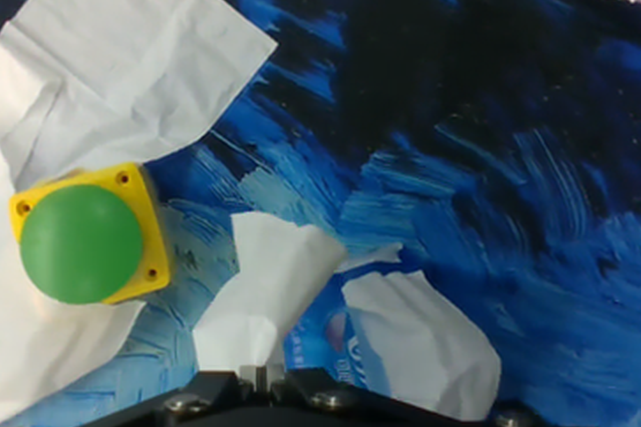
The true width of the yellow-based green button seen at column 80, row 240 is 5.9 cm.
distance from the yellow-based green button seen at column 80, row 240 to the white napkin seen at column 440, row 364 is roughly 18.6 cm
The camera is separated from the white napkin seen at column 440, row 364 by 39.1 cm.
